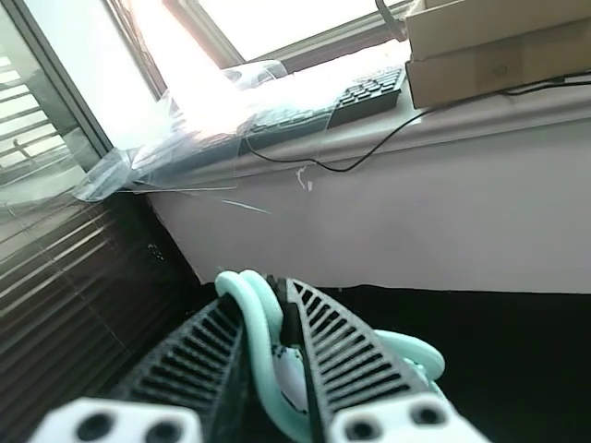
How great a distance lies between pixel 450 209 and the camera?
49.1 centimetres

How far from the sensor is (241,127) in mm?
577

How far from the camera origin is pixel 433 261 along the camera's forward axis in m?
0.554

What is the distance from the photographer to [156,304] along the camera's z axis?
820 millimetres

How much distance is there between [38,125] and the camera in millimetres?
670

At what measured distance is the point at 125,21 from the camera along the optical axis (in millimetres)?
777

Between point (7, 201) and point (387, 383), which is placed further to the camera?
point (7, 201)

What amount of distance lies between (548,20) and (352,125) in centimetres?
21.0

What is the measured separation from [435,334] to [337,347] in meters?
0.484

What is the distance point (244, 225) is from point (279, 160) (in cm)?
19.3

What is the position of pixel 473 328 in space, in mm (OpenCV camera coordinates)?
(210, 133, 524)

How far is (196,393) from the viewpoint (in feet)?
0.284

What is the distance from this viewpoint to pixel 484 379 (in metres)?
0.463

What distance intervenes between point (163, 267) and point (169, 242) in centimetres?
5.6

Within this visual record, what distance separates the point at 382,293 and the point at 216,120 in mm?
366

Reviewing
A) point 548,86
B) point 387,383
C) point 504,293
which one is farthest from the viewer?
point 504,293

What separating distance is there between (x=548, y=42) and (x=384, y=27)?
0.449 metres

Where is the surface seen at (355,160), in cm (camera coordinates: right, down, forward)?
(5.8, -7.1, 47.8)

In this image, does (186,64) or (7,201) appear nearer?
(7,201)

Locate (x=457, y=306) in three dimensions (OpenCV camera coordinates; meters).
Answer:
(0.204, 0.114, 0.562)

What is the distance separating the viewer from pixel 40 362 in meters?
0.644

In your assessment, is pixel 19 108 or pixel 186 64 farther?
pixel 186 64

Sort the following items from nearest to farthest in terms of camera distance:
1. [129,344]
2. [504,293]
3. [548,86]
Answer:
[548,86], [504,293], [129,344]
